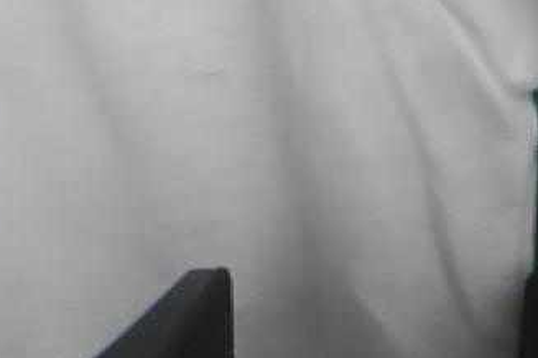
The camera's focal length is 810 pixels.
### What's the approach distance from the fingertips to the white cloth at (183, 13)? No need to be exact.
3 centimetres along the approach axis.

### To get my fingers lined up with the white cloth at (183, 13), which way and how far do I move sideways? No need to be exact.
Just about 3 centimetres to the left.

